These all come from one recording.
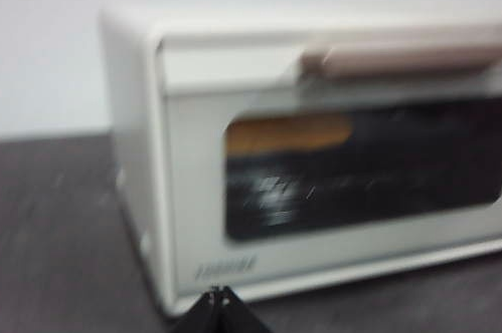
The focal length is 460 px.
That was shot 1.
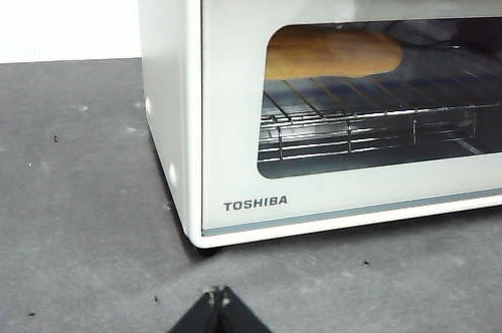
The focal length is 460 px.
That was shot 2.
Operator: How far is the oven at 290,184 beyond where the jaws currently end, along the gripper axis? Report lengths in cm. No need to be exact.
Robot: 16 cm.
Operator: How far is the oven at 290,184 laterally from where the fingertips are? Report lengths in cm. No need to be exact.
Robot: 4 cm right.
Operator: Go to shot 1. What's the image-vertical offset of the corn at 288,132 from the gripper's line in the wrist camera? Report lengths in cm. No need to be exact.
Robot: 2 cm up.
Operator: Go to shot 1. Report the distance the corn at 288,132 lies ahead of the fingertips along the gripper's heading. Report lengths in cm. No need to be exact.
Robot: 15 cm.
